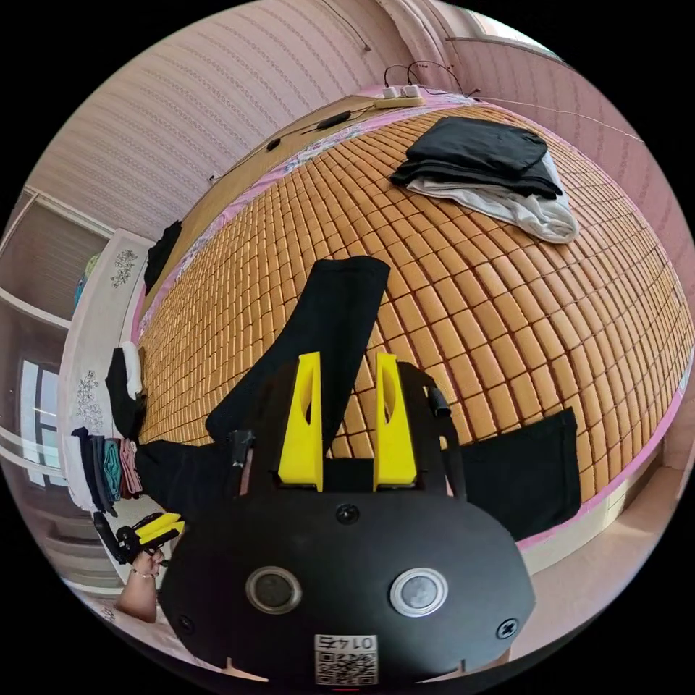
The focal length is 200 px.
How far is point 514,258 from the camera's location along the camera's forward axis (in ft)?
0.543

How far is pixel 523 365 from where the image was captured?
147mm

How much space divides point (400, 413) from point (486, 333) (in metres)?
0.149

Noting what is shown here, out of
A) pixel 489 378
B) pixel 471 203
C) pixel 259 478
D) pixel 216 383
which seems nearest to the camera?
pixel 259 478

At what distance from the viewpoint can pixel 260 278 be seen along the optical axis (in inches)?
12.98

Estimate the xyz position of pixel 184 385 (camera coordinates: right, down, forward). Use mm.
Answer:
(-390, 73, 383)

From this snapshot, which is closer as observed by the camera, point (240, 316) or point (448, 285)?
point (448, 285)

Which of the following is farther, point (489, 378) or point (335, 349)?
point (335, 349)

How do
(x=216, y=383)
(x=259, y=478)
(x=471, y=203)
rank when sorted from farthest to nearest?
(x=216, y=383), (x=471, y=203), (x=259, y=478)

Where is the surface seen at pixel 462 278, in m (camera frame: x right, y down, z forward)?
(0.120, -0.081, 0.188)

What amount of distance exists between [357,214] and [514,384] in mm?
306

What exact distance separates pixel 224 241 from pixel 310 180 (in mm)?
294

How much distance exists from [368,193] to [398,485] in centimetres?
38.0

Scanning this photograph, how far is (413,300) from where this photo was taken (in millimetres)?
207

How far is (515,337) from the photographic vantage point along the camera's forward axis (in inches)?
6.09

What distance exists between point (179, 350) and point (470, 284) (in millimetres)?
637

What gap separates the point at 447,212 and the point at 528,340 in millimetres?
189

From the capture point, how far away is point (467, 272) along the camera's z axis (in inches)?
7.37

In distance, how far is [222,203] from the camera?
0.621 metres

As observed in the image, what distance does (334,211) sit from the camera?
29.5cm

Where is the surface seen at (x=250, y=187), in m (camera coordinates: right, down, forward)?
(-0.357, -0.599, 0.528)

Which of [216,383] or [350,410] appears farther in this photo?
[216,383]

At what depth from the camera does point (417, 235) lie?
0.727 ft
